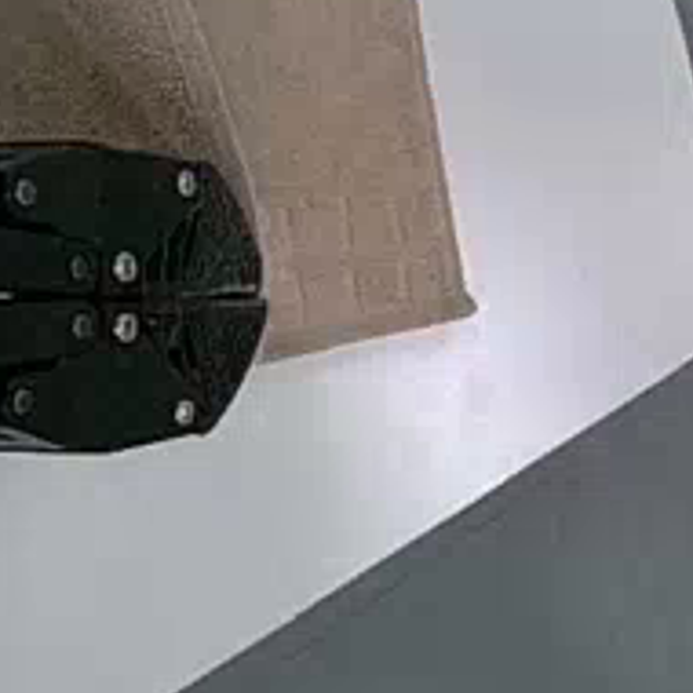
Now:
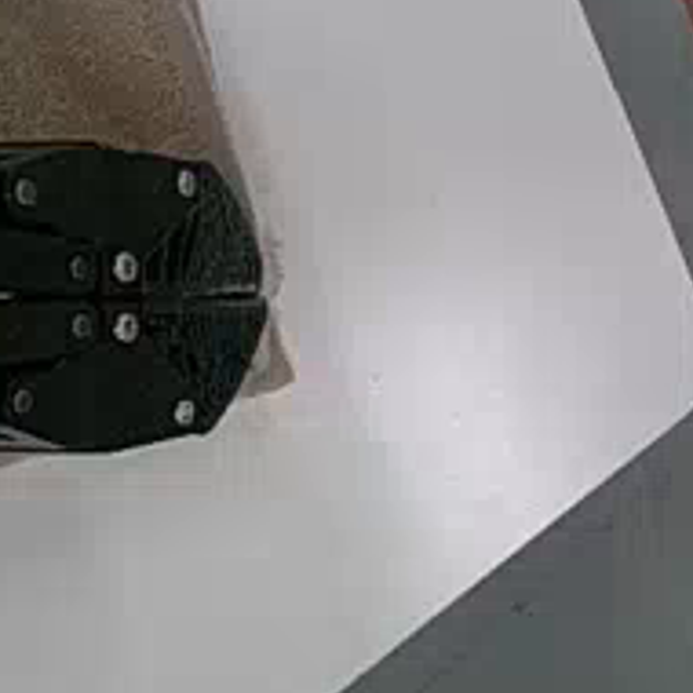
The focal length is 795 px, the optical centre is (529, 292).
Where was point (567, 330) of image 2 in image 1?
[645, 264]
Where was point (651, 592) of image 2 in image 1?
[606, 521]
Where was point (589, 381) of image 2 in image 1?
[655, 304]
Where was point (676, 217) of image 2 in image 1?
hidden
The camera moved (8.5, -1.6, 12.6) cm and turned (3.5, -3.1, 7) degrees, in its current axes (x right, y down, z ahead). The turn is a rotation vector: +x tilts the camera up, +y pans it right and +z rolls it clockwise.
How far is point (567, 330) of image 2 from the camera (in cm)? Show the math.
Match in image 1: (645, 264)
Lens distortion: small
Without the rotation = (645, 264) rotated by (-3.5, 3.1, -7) degrees = (688, 296)
Disparity in x = 688 - 567 = 121 px
Pixels from centre = 688 - 529 = 159 px
Depth = (focal length * move right - pixels from centre * move ahead) / disparity = (795 * 8.5 - 159 * 12.6) / 121 = (6757.5 - 2003.4) / 121 = 4754.1 / 121 = 39.3 cm
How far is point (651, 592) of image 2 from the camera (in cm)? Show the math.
Match in image 1: (606, 521)
Lens distortion: small
Without the rotation = (606, 521) rotated by (-3.5, 3.1, -7) degrees = (683, 562)
Disparity in x = 683 - 651 = 32 px
Pixels from centre = 683 - 529 = 154 px
Depth = (focal length * move right - pixels from centre * move ahead) / disparity = (795 * 8.5 - 154 * 12.6) / 32 = (6757.5 - 1940.4) / 32 = 4817.1 / 32 = 150.5 cm
